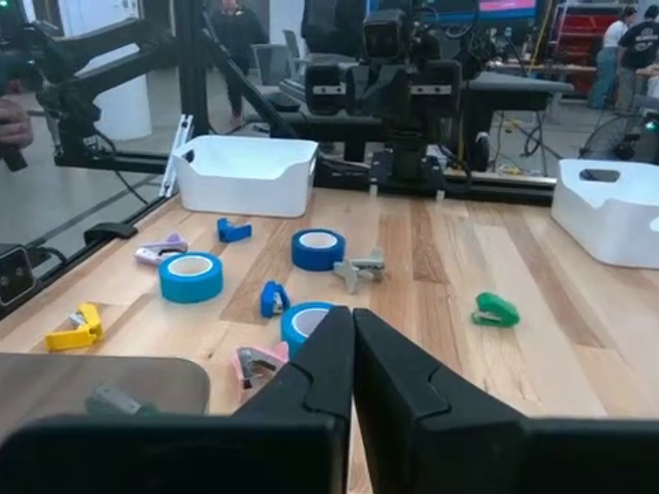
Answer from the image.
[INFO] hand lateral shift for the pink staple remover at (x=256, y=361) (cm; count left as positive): +5.2
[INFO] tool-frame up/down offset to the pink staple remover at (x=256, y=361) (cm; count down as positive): +14.6
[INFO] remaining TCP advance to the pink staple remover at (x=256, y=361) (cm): 19.4
